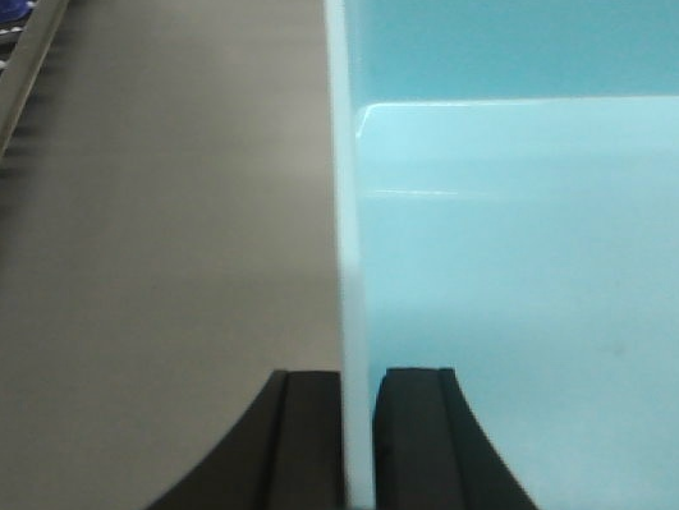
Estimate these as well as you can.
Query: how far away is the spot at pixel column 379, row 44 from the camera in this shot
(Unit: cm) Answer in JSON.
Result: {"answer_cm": 22.2}
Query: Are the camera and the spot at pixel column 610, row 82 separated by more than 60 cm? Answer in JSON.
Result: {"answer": false}
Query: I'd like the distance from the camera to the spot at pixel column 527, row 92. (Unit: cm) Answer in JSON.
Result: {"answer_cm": 26.9}
